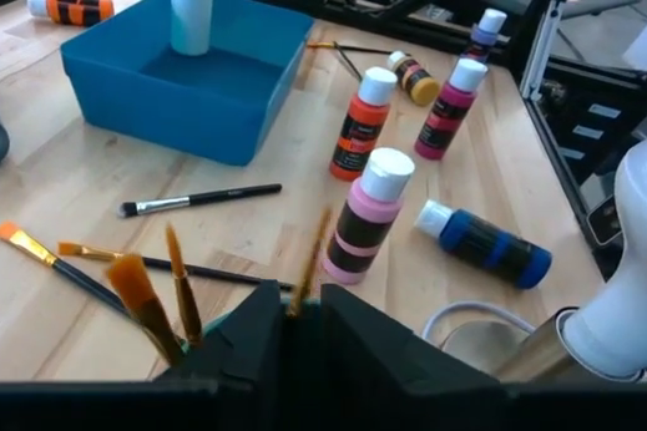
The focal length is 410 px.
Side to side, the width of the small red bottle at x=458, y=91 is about 3.1cm.
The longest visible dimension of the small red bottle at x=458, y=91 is 10.0cm.
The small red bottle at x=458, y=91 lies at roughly 38.2cm from the camera.
